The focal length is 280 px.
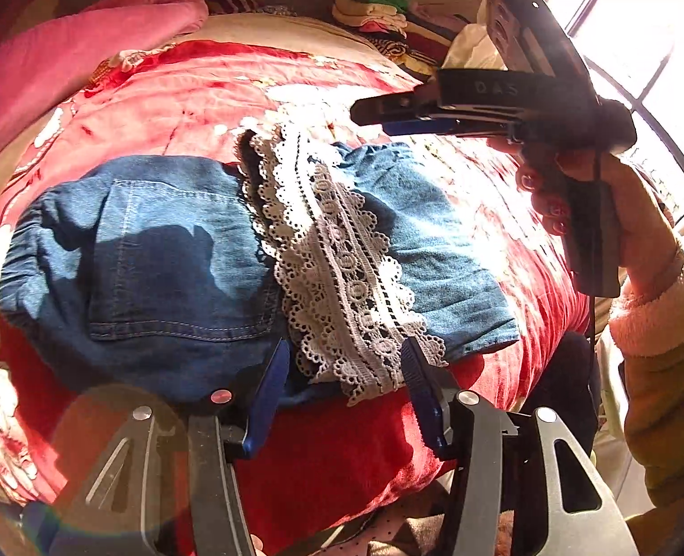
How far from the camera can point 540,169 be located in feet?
0.427

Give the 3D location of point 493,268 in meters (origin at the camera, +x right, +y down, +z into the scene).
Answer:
(0.161, -0.010, 0.263)

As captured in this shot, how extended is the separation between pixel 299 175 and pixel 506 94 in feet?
0.468

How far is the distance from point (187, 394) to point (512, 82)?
0.201 metres

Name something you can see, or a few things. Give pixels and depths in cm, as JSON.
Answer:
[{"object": "denim pants", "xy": [177, 261], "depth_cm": 12.5}]

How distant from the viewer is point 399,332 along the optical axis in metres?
0.158

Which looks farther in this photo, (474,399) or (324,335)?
(324,335)

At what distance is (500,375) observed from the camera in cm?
20.3

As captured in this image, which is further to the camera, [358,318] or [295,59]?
[295,59]

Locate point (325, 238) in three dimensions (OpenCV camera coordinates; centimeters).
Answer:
(-1.0, -2.4, 16.8)

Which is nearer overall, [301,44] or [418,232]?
[418,232]

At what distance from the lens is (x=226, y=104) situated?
25.9cm

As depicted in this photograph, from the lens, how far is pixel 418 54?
50.47 inches

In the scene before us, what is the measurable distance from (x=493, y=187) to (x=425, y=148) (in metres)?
0.124

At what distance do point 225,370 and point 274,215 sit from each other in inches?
3.94

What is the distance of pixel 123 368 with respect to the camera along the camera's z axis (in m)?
0.086

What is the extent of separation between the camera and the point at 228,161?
21.1cm

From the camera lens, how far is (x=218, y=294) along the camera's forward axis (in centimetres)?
13.8
